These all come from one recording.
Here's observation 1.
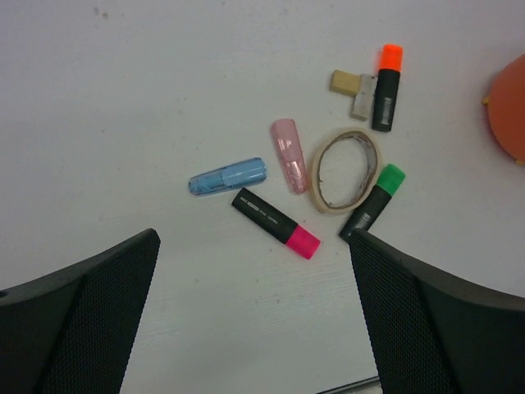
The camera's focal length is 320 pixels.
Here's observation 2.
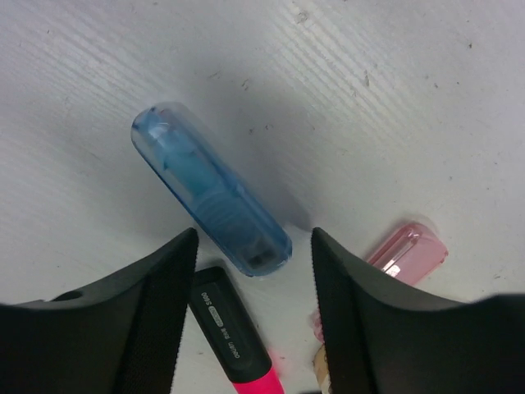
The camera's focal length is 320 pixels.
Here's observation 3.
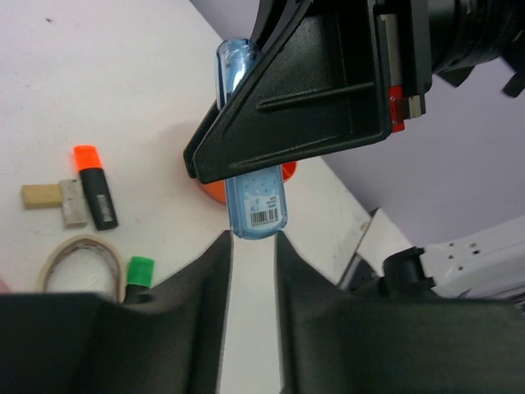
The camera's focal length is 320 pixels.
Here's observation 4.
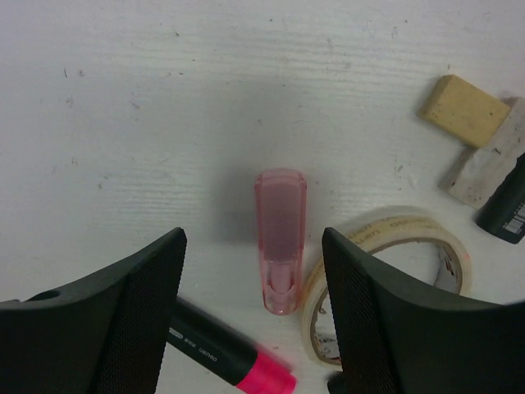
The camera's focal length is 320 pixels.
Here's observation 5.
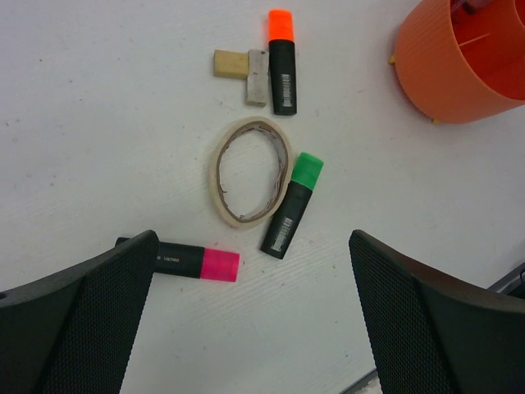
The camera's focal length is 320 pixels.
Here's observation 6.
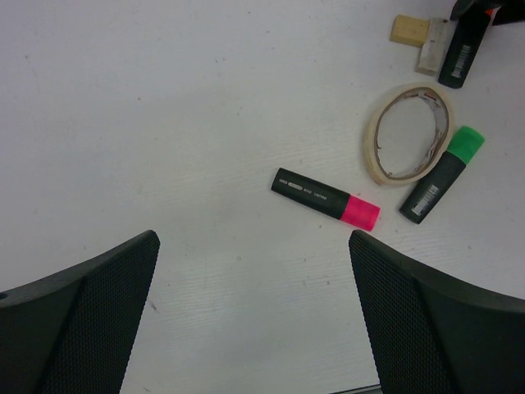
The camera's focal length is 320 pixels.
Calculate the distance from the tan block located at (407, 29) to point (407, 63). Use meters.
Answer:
0.031 meters
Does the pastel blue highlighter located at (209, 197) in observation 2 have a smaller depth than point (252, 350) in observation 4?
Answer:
yes
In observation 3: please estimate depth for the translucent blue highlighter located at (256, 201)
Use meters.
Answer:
0.139 meters
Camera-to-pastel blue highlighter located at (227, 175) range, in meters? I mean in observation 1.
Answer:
0.342 meters
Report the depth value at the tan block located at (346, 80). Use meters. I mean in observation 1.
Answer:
0.374 meters
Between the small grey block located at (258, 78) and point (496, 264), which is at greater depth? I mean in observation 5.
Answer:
point (496, 264)
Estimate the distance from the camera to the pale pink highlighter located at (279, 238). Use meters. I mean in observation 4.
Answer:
0.167 meters
